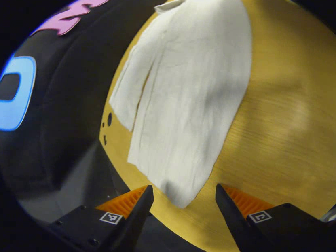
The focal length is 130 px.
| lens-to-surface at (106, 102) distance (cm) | 52 |
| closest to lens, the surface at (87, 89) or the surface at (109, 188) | surface at (87, 89) |
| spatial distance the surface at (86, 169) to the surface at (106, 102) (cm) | 34 |
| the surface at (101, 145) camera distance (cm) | 54 |
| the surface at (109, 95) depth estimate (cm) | 50 |
